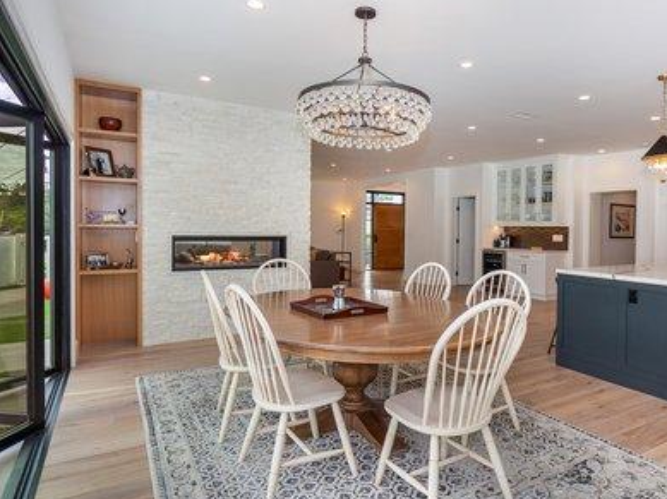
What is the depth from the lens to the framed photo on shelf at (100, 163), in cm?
498.4
